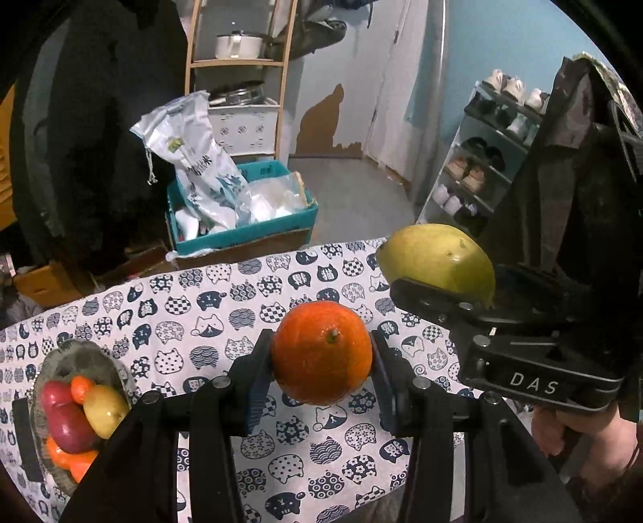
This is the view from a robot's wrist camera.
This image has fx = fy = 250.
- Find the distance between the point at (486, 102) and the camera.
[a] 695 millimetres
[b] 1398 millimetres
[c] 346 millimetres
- a
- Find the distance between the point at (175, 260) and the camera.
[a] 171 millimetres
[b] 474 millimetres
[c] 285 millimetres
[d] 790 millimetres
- b
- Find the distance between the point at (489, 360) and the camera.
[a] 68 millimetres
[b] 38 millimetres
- a
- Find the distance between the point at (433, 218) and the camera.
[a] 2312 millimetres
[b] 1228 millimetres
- b
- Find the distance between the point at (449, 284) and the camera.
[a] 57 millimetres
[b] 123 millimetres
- b
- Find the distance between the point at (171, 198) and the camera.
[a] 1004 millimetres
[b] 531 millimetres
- b
